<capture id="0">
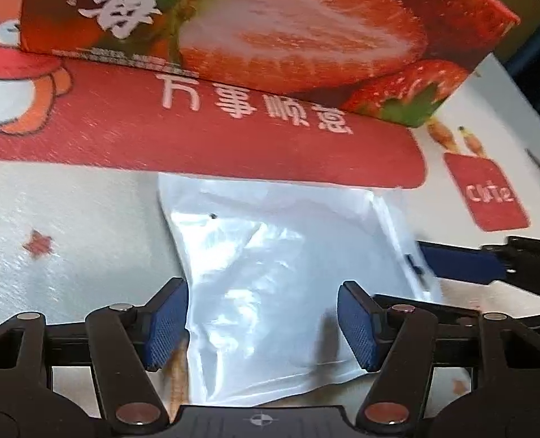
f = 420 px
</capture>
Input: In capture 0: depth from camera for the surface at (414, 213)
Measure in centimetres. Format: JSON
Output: {"result_cm": 27.6}
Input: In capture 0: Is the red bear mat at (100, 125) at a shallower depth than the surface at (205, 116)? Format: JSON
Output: {"result": true}
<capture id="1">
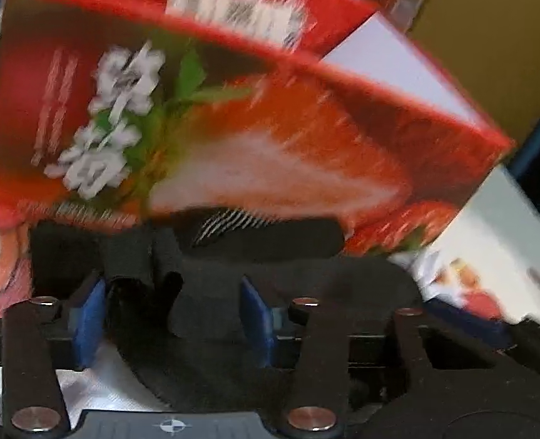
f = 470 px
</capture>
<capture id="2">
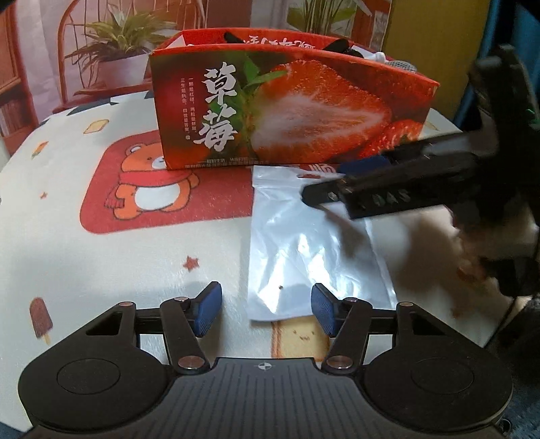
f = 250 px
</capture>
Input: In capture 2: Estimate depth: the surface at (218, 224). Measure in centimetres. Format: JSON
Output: {"result_cm": 21.2}
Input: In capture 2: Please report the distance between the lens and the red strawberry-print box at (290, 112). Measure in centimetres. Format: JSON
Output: {"result_cm": 22.4}
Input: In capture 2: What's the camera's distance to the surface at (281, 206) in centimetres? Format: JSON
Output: {"result_cm": 22.3}
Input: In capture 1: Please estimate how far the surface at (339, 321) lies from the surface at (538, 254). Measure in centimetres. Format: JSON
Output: {"result_cm": 52.9}
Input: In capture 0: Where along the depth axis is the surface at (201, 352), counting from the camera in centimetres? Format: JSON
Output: {"result_cm": 15.8}
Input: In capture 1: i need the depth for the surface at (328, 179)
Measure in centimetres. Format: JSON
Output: {"result_cm": 26.4}
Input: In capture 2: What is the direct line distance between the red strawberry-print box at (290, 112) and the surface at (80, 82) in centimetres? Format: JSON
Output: {"result_cm": 65.2}
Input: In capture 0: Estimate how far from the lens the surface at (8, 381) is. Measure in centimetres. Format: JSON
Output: {"result_cm": 6.2}
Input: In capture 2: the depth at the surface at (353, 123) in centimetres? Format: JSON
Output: {"result_cm": 24.3}
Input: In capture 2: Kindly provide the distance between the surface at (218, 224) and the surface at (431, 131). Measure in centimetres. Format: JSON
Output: {"result_cm": 49.8}
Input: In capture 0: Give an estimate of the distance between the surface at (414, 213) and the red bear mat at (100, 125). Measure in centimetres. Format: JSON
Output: {"result_cm": 20.4}
